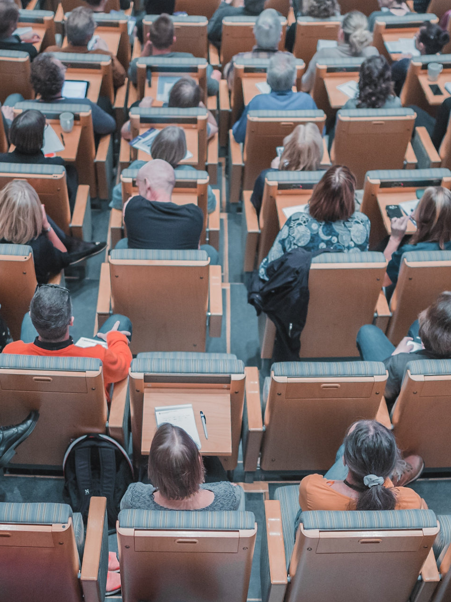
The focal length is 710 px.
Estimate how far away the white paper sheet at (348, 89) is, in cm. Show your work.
Opposite edges: (336, 87), (358, 87)
Real span across the line of sight ≈ 15.9 cm
Span in pixels = 358 - 336 = 22 px
Distance = focal length * real span / span in pixels = 710 * 15.9 / 22 = 513.1 cm
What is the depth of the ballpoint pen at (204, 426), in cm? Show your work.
Opposite edges: (201, 410), (208, 438)
Real span across the line of sight ≈ 11.4 cm
Span in pixels = sqrt((208 - 201)^2 + (438 - 410)^2) = 29 px
Distance = focal length * real span / span in pixels = 710 * 11.4 / 29 = 279.1 cm
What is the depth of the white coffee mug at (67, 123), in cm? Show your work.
Opposite edges: (66, 111), (66, 132)
Real span across the line of sight ≈ 13.1 cm
Span in pixels = 132 - 111 = 21 px
Distance = focal length * real span / span in pixels = 710 * 13.1 / 21 = 442.9 cm
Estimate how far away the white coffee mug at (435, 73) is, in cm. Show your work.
Opposite edges: (435, 62), (435, 81)
Real span across the line of sight ≈ 13.8 cm
Span in pixels = 81 - 62 = 19 px
Distance = focal length * real span / span in pixels = 710 * 13.8 / 19 = 515.7 cm
